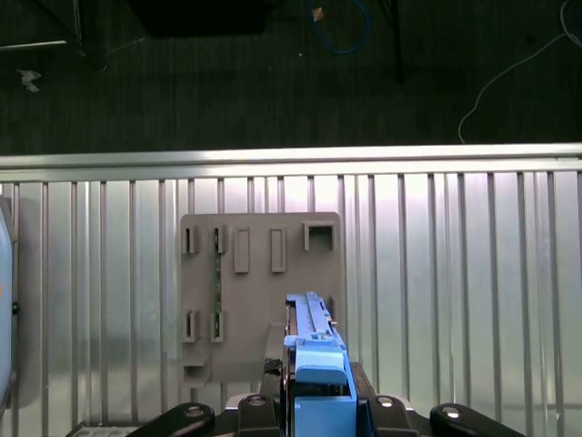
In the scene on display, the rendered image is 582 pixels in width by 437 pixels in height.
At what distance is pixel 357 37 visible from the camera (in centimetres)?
130.6

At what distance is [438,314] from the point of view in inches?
18.54

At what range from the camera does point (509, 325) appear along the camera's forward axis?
18.51 inches

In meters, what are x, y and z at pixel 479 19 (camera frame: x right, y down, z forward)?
(0.697, -0.753, 1.317)

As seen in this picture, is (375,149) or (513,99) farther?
(513,99)

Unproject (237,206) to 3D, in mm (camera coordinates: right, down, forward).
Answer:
(-70, -22, 475)

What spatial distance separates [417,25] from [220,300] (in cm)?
131.3

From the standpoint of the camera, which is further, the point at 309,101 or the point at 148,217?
the point at 309,101

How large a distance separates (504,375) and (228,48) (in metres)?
1.288

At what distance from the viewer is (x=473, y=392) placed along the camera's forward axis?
1.535 ft

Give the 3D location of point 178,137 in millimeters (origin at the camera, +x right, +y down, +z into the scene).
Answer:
(-408, -308, 1301)

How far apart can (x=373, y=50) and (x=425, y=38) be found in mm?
198

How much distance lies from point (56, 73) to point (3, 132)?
0.959 ft

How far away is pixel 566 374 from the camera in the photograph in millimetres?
469

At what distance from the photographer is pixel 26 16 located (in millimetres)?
1291

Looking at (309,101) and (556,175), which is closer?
(556,175)

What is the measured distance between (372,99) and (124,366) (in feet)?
3.823

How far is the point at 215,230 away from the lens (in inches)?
17.55

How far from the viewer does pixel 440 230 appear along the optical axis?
1.555 feet

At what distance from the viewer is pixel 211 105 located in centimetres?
130.2

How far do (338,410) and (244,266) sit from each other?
351mm
